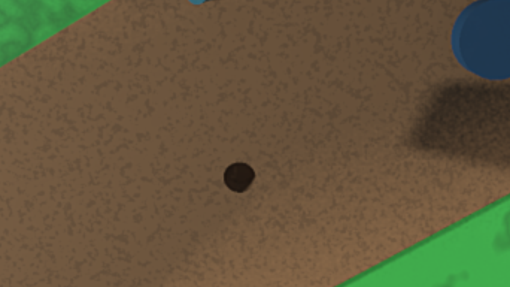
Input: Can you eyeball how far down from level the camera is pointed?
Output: 72°
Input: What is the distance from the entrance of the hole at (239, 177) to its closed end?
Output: 0.3 inches
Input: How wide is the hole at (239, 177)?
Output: 0.4 inches
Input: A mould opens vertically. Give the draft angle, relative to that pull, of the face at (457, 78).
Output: 90°
